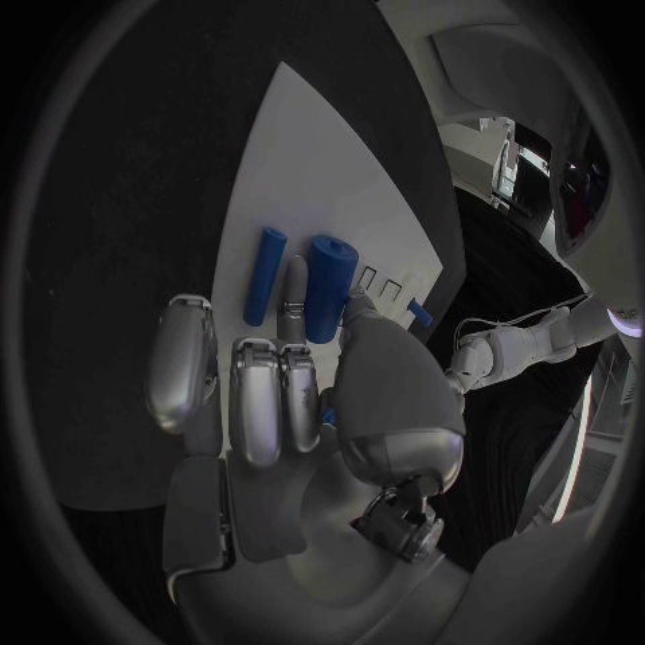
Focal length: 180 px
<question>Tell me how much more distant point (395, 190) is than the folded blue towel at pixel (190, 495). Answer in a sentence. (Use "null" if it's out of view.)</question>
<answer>null</answer>
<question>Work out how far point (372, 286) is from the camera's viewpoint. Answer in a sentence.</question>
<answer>Point (372, 286) is at a depth of 173 millimetres.</answer>
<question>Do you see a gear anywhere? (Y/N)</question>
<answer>N</answer>
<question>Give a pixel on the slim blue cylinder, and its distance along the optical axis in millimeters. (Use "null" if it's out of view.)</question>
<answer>(264, 276), 101 millimetres</answer>
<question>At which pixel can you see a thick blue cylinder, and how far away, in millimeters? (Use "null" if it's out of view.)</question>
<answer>(327, 281), 115 millimetres</answer>
